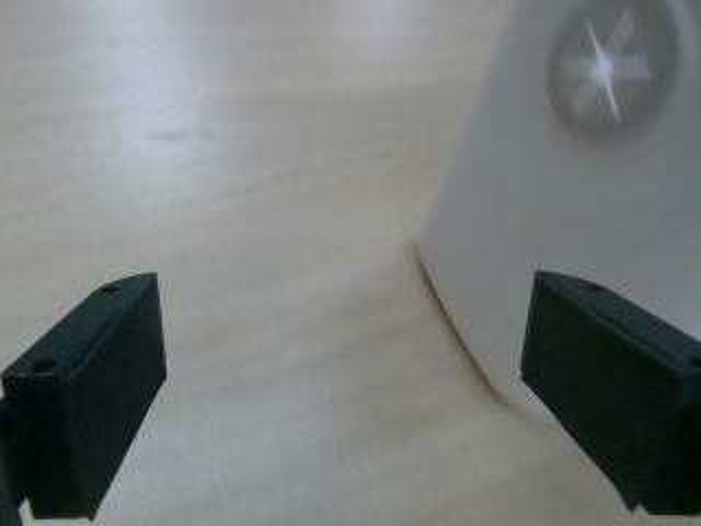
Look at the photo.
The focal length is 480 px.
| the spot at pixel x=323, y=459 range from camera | 166 millimeters |
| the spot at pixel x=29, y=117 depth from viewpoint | 233 millimeters |
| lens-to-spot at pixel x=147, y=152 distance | 234 millimeters |
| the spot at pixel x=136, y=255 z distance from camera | 197 millimeters |
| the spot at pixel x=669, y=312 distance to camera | 121 millimeters |
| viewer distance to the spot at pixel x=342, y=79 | 307 millimeters |
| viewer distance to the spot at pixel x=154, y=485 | 149 millimeters |
